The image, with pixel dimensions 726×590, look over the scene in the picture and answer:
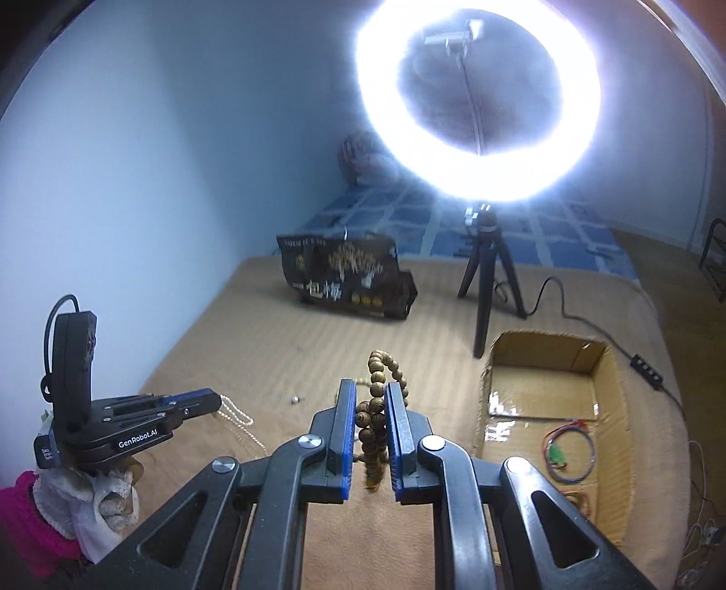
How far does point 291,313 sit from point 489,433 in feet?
1.328

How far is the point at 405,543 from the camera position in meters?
0.211

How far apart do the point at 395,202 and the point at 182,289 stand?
0.713 meters

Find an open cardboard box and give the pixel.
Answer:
(488, 399)

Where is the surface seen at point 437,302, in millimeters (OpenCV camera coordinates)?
(124, -22, 471)

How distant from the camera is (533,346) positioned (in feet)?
1.007

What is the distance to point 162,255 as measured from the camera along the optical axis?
1.591 ft

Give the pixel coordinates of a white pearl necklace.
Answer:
(236,415)

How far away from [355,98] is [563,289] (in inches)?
49.86

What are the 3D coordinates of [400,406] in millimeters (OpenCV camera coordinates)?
(14, 35, 103)

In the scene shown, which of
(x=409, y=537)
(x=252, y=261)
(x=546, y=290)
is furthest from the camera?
(x=252, y=261)

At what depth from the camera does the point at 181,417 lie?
176 mm

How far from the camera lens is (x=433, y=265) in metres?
0.555

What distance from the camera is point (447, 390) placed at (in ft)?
1.123

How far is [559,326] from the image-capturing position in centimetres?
37.1

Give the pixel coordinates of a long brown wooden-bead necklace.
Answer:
(376, 410)

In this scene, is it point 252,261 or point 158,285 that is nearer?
point 158,285

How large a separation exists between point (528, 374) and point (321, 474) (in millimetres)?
337

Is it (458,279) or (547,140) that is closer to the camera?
(547,140)

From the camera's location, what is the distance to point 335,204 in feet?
3.406
